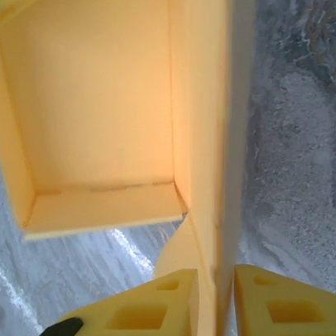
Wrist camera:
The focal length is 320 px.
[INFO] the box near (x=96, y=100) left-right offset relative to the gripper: left: 7.2 centimetres
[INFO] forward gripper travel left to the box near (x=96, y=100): 12.5 centimetres
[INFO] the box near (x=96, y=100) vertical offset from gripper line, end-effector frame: up: 2.0 centimetres
